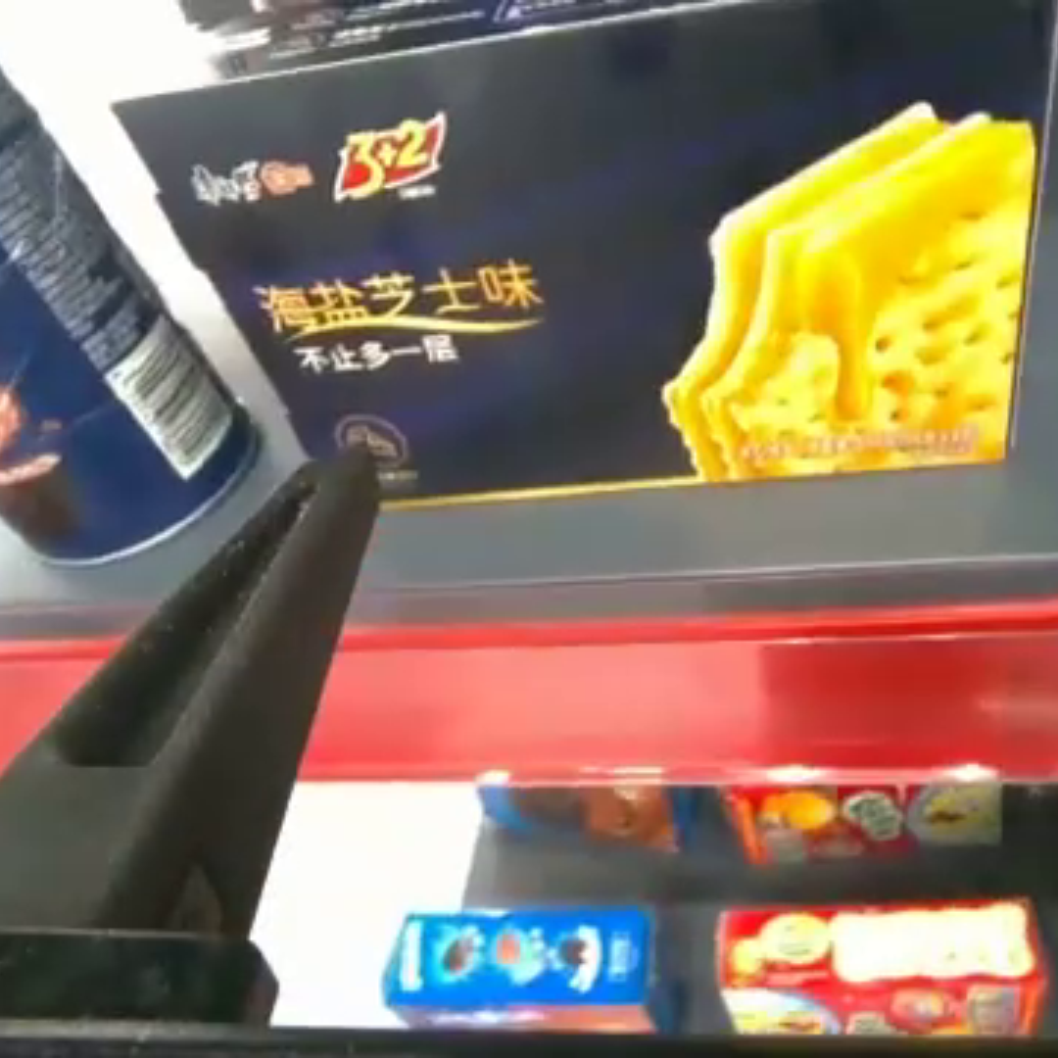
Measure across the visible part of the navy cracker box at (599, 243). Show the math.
True size ≈ 16.5 cm
Edges: (199, 261), (1030, 224)
Size in pixels = √((1030 - 199)² + (261 - 224)²) = 832 px
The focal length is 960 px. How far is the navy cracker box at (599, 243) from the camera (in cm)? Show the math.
Distance from the camera = focal length × true size / size in pixels = 960 × 16.5 / 832 = 19.0 cm
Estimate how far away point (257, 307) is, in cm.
20.6
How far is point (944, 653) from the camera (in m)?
0.201
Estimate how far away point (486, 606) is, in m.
0.222
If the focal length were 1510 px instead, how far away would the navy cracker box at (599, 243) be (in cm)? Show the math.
Distance from the camera = focal length × true size / size in pixels = 1510 × 16.5 / 832 = 29.9 cm
